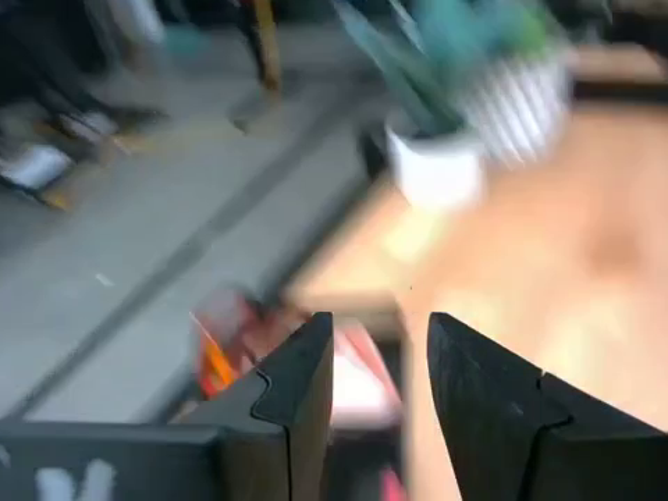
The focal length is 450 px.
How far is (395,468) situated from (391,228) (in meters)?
0.28

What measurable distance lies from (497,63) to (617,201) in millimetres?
196

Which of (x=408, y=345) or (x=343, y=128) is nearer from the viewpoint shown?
(x=408, y=345)

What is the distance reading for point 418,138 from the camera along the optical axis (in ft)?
1.73

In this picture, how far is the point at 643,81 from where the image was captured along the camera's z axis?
616 mm

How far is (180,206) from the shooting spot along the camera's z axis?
2296 mm

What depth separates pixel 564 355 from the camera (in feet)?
1.20

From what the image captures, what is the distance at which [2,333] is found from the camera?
1.86 m

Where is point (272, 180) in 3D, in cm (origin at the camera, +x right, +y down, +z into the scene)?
(-31.9, -35.9, 231.3)

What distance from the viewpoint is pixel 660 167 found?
50.9cm

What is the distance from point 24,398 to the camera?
5.162 ft

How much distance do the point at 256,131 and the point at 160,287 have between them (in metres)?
1.28

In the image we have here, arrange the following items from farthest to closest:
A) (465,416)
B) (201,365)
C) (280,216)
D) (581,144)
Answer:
(280,216)
(581,144)
(201,365)
(465,416)

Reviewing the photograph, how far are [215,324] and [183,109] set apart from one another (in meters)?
3.32

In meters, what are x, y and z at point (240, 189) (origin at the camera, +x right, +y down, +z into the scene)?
(-0.483, -0.309, 2.306)

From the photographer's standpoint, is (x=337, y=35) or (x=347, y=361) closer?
(x=347, y=361)

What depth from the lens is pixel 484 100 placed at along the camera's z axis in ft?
1.68

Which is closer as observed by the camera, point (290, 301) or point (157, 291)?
point (290, 301)

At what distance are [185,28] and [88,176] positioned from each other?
2.71 m

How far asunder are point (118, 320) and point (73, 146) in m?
1.76

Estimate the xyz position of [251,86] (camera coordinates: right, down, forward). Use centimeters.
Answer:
(-61.1, -120.0, 330.6)

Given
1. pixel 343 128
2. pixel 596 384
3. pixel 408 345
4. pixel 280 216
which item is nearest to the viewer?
pixel 596 384

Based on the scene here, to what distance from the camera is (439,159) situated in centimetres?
48.7
